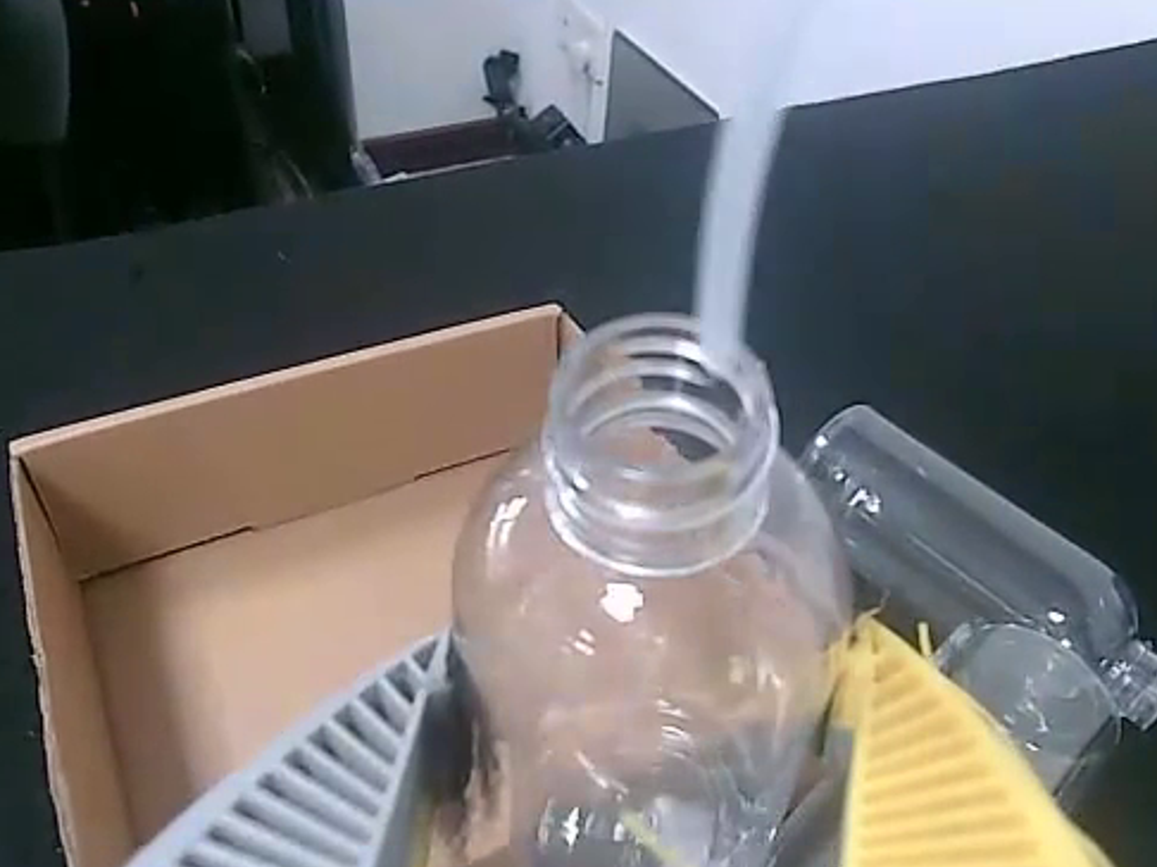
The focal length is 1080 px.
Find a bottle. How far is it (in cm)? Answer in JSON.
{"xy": [653, 584], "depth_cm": 10.4}
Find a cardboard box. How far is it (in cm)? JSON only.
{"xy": [234, 546], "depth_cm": 33.4}
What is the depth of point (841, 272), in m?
0.468
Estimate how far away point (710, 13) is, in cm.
125.0
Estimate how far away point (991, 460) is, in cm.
38.0
